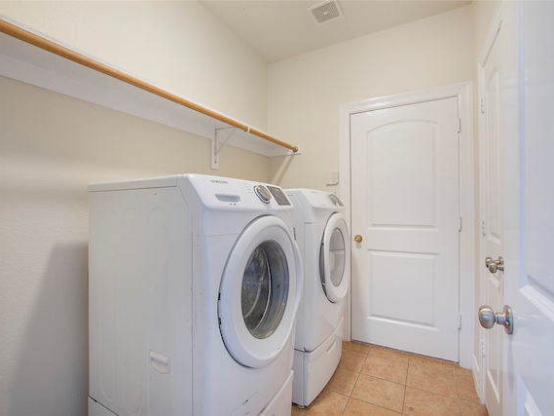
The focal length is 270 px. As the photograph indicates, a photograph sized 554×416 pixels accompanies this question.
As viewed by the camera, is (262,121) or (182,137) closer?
(182,137)

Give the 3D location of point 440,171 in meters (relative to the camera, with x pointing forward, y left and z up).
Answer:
(2.08, -1.22, 0.27)

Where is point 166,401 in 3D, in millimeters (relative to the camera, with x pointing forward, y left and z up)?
(919, 380, -667)

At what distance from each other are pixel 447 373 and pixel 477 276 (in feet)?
2.29

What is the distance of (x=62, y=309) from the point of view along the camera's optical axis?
1.16 m

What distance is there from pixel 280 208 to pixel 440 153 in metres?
1.59

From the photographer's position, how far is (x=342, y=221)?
1852 millimetres

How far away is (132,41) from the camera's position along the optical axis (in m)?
1.46

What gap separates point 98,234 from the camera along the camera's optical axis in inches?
44.2

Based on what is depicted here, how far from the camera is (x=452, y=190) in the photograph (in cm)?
204

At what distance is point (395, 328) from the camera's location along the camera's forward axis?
86.9 inches

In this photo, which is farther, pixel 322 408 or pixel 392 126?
pixel 392 126

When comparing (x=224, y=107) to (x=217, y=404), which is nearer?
(x=217, y=404)

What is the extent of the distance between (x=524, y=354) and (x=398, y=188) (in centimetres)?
179

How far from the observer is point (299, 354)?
60.4 inches

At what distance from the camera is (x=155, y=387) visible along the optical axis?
37.3 inches

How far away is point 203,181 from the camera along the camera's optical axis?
0.88m

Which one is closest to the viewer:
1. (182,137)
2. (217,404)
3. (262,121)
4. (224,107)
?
(217,404)

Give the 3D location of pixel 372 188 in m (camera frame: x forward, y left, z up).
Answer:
(2.29, -0.79, 0.16)

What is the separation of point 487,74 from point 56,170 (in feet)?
7.34

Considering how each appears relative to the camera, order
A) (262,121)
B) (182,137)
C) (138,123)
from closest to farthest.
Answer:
(138,123) → (182,137) → (262,121)

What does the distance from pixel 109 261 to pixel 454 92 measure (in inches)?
96.1

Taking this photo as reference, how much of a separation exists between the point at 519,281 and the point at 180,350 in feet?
3.04
